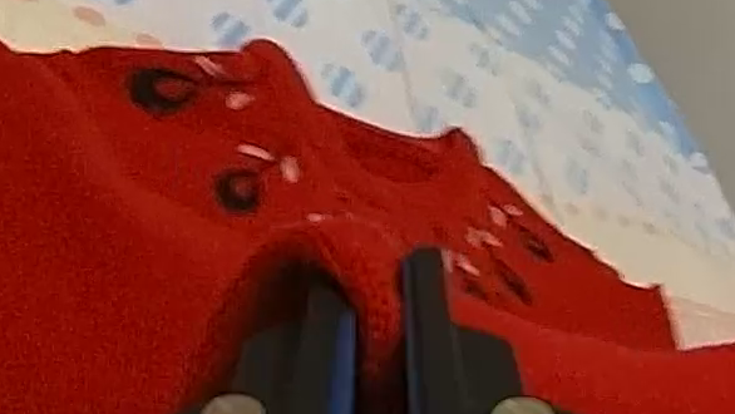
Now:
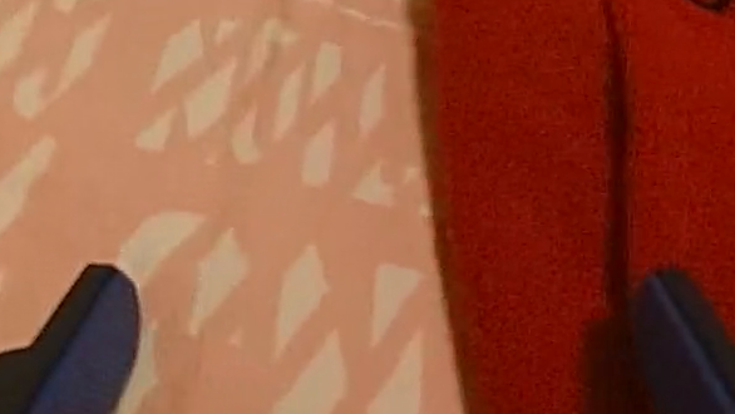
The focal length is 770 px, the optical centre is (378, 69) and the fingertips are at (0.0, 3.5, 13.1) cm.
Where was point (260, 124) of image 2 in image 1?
out of view
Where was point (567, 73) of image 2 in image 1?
[17, 149]
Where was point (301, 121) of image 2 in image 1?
out of view
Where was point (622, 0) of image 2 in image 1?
[88, 98]
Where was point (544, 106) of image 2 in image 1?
[1, 168]
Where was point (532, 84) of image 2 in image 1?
out of view
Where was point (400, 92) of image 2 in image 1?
out of view
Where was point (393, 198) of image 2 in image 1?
out of view
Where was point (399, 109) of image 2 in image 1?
out of view
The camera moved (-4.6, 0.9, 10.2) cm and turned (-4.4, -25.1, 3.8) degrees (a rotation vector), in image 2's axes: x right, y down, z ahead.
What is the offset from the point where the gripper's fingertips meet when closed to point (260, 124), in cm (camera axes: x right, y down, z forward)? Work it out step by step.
Match in image 1: out of view, so can't triangulate
Depth by eye ≈ 15.1 cm
Right of the camera = (x - centre x) * depth / focal length = (260 - 378) * 15.1 / 770 = -2.3 cm
Down from the camera = (y - centre y) * depth / focal length = (124 - 69) * 15.1 / 770 = 1.1 cm
Offset = (right, down, depth) - fingertips = (-2.3, 1.1, 15.1) - (0.0, 3.5, 13.1) = (-2.3, -2.4, 2.0) cm
Between the fingers? no
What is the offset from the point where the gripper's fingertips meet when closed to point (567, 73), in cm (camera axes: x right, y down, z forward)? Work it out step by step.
Match in image 1: (17, 149)
Lens distortion: too large to triangulate
Depth by eye ≈ 15.6 cm
Right of the camera = (x - centre x) * depth / focal length = (567 - 378) * 15.6 / 770 = 3.8 cm
Down from the camera = (y - centre y) * depth / focal length = (73 - 69) * 15.6 / 770 = 0.1 cm
Offset = (right, down, depth) - fingertips = (3.8, 0.1, 15.6) - (0.0, 3.5, 13.1) = (3.8, -3.4, 2.5) cm
Between the fingers? no
